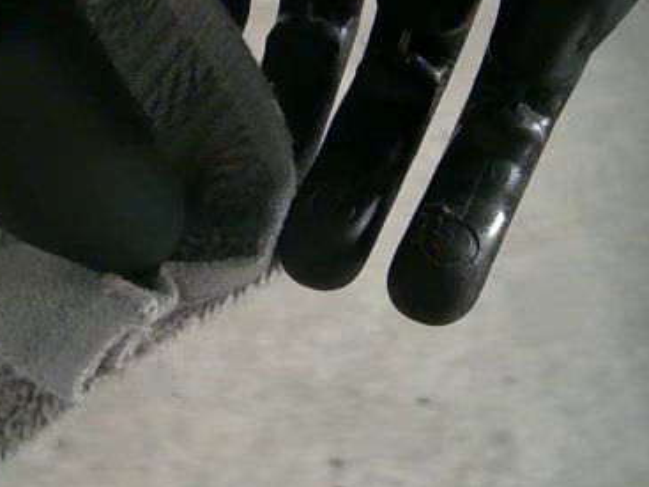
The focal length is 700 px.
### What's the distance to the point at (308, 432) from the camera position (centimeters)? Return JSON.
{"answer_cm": 68.3}

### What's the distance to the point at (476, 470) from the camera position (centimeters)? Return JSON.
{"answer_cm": 82.4}

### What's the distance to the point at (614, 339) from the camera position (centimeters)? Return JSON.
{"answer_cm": 107.1}

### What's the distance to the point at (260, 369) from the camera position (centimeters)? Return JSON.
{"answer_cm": 66.6}

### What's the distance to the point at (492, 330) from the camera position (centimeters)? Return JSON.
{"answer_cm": 90.8}

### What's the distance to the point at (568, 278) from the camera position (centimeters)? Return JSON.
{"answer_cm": 103.8}

